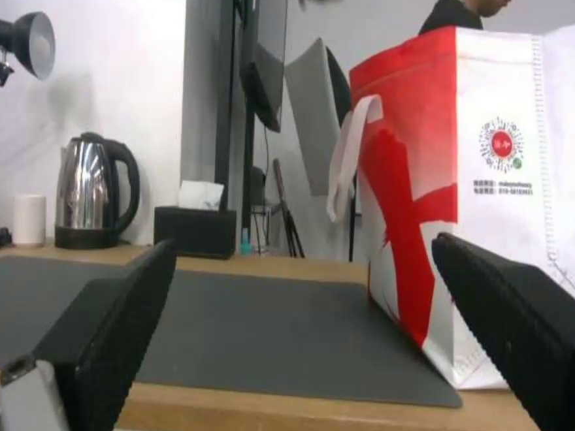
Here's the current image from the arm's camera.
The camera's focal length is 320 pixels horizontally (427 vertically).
Q: camera to pixel x=67, y=110 longer than camera to pixel x=287, y=142?
Options: No | Yes
A: No
Q: Looking at this photo, what's the depth of pixel x=424, y=319?
Options: 369 millimetres | 783 millimetres
A: 369 millimetres
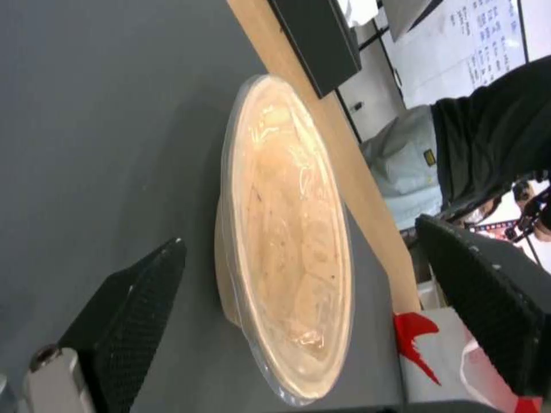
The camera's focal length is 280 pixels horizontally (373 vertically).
Q: camera to pixel x=500, y=260 longer than camera to pixel x=347, y=294?
Options: No | Yes
A: No
Q: Looking at this photo, what's the depth of pixel x=193, y=143?
Options: 1206 millimetres | 250 millimetres | 549 millimetres | 113 millimetres
A: 250 millimetres
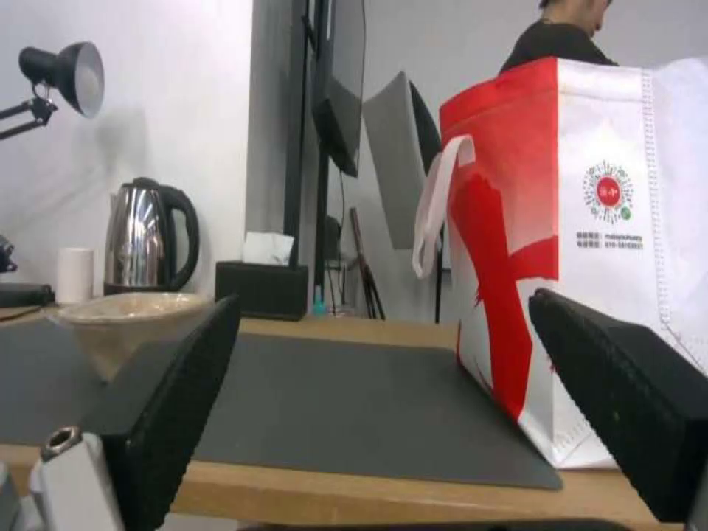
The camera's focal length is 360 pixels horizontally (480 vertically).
Q: camera to pixel x=497, y=350 longer than camera to pixel x=441, y=295?
Options: Yes | No
A: No
Q: Looking at this photo, what's the depth of pixel x=296, y=47?
Options: 3967 millimetres | 1048 millimetres | 2039 millimetres
A: 1048 millimetres
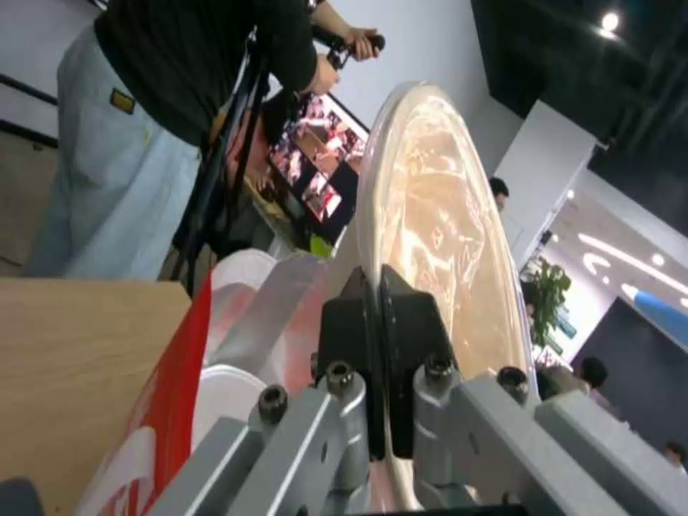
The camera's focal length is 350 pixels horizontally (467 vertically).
Q: camera to pixel x=41, y=52 longer than camera to pixel x=347, y=163?
Options: Yes | No
A: Yes
Q: Looking at this photo, what's the depth of pixel x=576, y=249?
Options: 8939 millimetres | 2751 millimetres | 4959 millimetres
A: 4959 millimetres
